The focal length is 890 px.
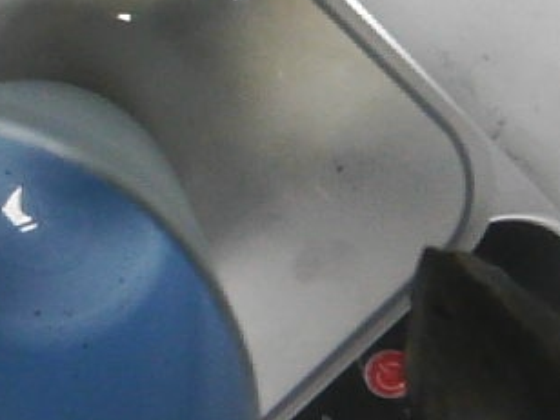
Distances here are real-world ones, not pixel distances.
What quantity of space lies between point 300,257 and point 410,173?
0.03 meters

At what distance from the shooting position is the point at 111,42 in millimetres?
167

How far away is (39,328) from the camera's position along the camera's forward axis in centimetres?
18.0

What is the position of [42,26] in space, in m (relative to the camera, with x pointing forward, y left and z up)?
(0.165, 0.045, 0.035)

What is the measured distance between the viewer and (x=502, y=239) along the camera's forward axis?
0.672 feet

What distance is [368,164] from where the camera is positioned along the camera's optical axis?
17.9 cm

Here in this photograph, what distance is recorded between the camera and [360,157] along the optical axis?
179mm

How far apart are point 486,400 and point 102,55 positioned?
0.326ft

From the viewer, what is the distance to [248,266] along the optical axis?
18.2 cm

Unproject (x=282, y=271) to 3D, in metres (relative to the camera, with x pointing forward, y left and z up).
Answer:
(0.184, 0.000, -0.012)

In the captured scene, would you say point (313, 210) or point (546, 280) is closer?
point (313, 210)

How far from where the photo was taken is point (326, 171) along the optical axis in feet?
0.59

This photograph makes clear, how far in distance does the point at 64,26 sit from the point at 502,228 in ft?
0.34

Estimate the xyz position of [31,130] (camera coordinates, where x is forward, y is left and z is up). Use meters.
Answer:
(0.101, 0.029, 0.009)

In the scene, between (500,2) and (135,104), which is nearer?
(135,104)

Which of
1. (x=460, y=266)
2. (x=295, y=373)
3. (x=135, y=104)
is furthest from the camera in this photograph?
(x=295, y=373)

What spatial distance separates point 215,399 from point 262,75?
67 millimetres

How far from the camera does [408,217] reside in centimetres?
18.4

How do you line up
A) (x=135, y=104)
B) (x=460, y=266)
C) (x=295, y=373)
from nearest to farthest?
1. (x=460, y=266)
2. (x=135, y=104)
3. (x=295, y=373)

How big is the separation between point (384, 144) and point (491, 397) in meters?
0.08

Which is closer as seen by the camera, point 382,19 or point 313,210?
point 313,210

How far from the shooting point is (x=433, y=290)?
113 mm
